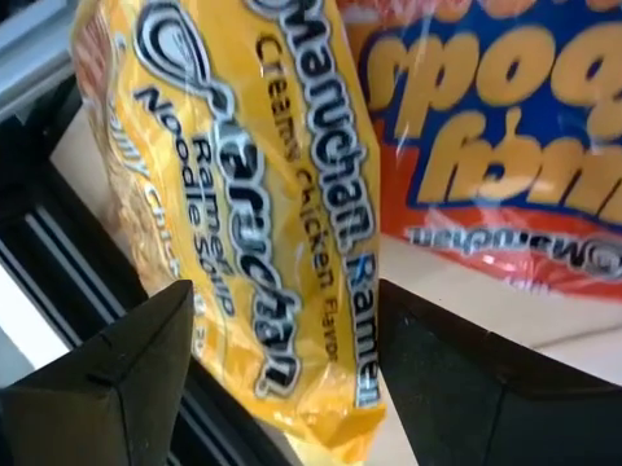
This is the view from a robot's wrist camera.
- How far laterally do the gripper fingers have to travel to be aligned with the yellow Maruchan packet @ [253, 206]?
- left by 0.4 in
- camera view, up or down, to get the fingers pointed at the yellow Maruchan packet @ [253, 206]
[1] up [2] down
- 1
